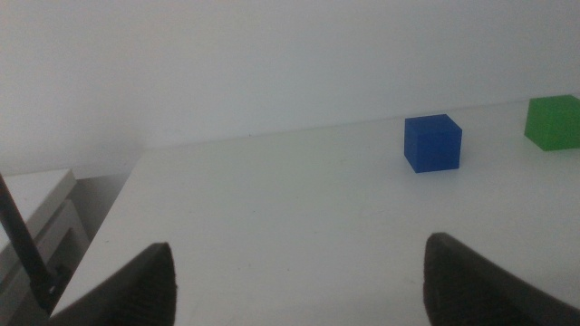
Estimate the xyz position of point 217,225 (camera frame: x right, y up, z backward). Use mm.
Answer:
(-86, -67, -456)

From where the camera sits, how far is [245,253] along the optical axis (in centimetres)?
40.7

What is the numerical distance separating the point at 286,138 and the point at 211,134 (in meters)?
0.123

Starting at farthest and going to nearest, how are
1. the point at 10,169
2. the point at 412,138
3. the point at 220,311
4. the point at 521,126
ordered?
the point at 10,169 > the point at 521,126 > the point at 412,138 > the point at 220,311

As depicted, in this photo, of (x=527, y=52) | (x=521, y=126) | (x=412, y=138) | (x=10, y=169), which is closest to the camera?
(x=412, y=138)

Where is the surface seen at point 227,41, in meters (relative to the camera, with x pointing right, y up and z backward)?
(-0.097, 0.179, -0.592)

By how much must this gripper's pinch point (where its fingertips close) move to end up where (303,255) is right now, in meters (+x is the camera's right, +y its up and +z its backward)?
(0.005, -0.058, -0.274)

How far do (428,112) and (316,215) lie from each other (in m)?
0.313

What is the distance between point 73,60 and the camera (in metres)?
0.596

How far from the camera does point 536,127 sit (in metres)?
0.523

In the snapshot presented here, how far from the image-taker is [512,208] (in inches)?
16.31

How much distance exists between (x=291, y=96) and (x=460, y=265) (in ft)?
1.828

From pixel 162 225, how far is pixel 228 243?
94mm

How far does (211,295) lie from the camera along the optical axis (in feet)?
1.187

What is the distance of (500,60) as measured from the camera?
62.2 centimetres

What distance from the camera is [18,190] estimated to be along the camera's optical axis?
1.932ft

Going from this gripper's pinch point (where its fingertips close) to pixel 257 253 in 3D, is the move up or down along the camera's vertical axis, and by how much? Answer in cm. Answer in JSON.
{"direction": "down", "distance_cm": 5.8}

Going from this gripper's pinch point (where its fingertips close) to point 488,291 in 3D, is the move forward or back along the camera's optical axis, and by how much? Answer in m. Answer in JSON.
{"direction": "back", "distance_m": 0.035}

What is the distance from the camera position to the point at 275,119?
0.651 meters

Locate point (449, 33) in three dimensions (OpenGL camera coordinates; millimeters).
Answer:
(225, 192, -601)

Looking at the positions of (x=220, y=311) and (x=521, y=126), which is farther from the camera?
(x=521, y=126)

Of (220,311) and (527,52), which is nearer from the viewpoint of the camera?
(220,311)

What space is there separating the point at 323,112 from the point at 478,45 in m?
0.247

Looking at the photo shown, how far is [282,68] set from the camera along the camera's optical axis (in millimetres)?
614

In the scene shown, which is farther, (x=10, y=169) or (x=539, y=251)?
(x=10, y=169)

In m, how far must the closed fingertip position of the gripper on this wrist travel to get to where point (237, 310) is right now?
0.248

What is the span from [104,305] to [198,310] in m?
0.285
